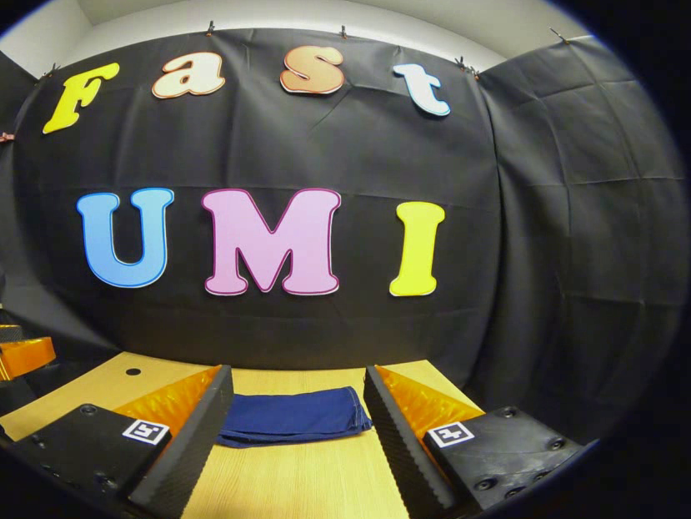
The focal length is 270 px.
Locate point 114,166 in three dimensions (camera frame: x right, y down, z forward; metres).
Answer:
(-0.652, -0.309, 0.509)

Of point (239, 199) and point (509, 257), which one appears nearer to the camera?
point (239, 199)

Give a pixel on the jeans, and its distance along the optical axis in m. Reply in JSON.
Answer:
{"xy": [293, 415], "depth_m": 0.537}

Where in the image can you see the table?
(293,486)

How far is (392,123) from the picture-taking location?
0.702 m

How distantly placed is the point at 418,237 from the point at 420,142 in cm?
33.3

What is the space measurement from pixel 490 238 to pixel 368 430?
2.535 ft

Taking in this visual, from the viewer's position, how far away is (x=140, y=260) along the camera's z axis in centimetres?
58.7

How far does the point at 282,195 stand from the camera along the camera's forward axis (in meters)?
0.658

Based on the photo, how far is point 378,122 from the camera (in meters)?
0.692

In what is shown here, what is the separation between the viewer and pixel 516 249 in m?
0.807

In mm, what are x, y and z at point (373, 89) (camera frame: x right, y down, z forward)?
(114, -586, 669)

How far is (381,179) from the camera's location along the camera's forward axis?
720mm

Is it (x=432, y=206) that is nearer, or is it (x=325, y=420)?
(x=325, y=420)

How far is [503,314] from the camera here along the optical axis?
2.737 feet

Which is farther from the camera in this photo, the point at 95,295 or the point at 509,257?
the point at 509,257

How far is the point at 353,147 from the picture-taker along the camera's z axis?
2.248 feet

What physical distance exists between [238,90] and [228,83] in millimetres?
52

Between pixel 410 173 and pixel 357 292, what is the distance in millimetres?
421
